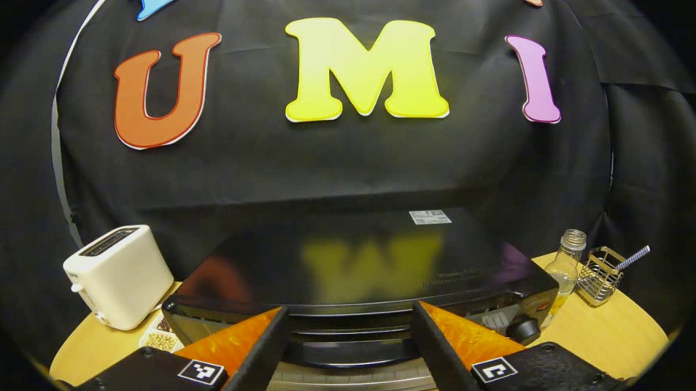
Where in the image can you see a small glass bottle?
[565,270]

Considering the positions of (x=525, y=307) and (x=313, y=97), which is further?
(x=313, y=97)

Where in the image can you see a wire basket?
(600, 277)

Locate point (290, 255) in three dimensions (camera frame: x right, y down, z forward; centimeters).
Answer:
(-5.0, 5.9, 20.9)

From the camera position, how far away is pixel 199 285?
16.3 cm

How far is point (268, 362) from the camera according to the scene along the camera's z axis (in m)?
0.091

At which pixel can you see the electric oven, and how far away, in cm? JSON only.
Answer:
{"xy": [364, 270], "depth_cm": 18.0}

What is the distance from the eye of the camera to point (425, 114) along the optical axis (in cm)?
44.3

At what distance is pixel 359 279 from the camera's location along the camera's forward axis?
6.67 inches

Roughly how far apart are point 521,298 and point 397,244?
119 millimetres

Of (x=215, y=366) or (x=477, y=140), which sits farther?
(x=477, y=140)

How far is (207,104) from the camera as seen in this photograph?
0.406 meters

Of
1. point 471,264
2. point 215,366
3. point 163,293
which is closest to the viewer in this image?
point 215,366

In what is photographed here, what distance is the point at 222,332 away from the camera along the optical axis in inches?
3.88

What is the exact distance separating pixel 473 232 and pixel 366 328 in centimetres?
15.5

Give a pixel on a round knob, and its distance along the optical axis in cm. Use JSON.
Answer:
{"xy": [524, 327], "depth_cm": 13.5}

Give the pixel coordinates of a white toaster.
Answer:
(120, 287)

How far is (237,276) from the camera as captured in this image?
17.7cm

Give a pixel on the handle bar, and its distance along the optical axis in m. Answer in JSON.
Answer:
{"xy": [350, 352], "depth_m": 0.130}

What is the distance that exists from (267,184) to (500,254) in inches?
15.31

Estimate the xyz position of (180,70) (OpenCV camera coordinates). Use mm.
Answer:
(-347, -299, 380)

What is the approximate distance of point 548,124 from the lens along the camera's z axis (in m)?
0.458

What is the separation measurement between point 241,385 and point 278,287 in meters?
0.104
